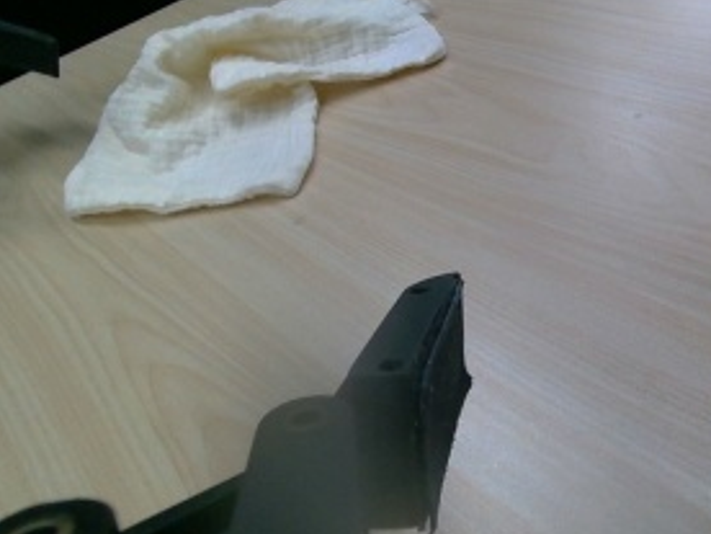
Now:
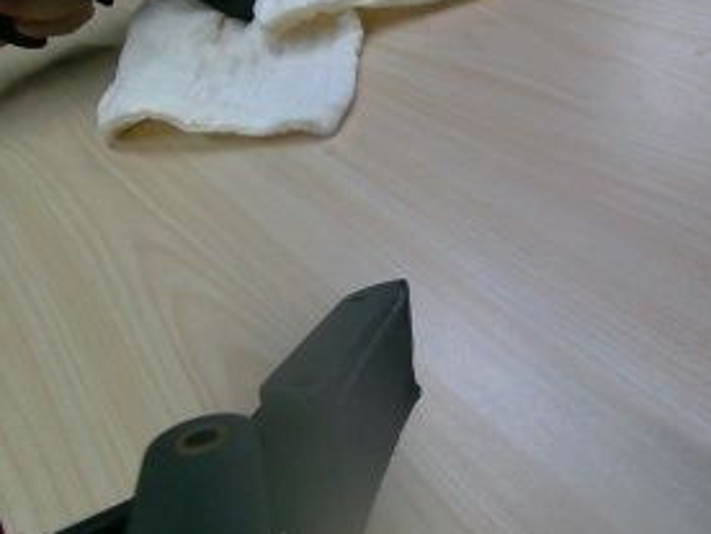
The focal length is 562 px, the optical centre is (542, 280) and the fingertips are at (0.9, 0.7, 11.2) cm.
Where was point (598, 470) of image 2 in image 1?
[557, 505]
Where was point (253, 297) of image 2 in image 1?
[227, 364]
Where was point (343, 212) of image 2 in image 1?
[311, 276]
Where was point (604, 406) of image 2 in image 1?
[560, 445]
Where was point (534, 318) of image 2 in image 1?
[493, 367]
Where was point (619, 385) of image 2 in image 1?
[573, 425]
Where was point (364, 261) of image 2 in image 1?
[333, 324]
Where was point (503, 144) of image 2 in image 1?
[458, 206]
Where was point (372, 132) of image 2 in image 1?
[336, 200]
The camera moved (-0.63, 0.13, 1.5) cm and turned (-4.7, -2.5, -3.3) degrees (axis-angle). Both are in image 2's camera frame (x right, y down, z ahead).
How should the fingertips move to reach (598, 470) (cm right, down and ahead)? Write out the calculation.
Match in image 1: (557, 505)
Lens distortion: small
Without the rotation = (557, 505) rotated by (4.7, 2.5, 3.3) degrees = (569, 455)
Shift in x = 569 - 598 = -29 px
Pixels from centre = 569 - 542 = 27 px
Depth = (focal length * move right - pixels from centre * move ahead) / shift = (562 * (-0.63) - 27 * 1.5) / (-29) = (-354.06 - 40.5) / (-29) = -394.56 / (-29) = 13.6 cm
Right of the camera = (x - centre x) * depth / focal length = (598 - 542) * 13.6 / 562 = 1.4 cm
Down from the camera = (y - centre y) * depth / focal length = (470 - 280) * 13.6 / 562 = 4.6 cm
From the fingertips = (right, down, depth) - fingertips = (1.4, 4.6, 13.6) - (0.9, 0.7, 11.2) = (0.5, 3.9, 2.4) cm
Between the fingers? no
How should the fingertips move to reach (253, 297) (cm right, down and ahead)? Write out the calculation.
Match in image 1: (227, 364)
Lens distortion: small
Without the rotation = (227, 364) rotated by (4.7, 2.5, 3.3) degrees = (258, 299)
Shift in x = 258 - 253 = 5 px, too small to triangulate
Depth ≈ 19.4 cm
Right of the camera = (x - centre x) * depth / focal length = (253 - 542) * 19.4 / 562 = -10.0 cm
Down from the camera = (y - centre y) * depth / focal length = (297 - 280) * 19.4 / 562 = 0.6 cm
From the fingertips = (right, down, depth) - fingertips = (-10.0, 0.6, 19.4) - (0.9, 0.7, 11.2) = (-10.9, -0.1, 8.2) cm
Between the fingers? no
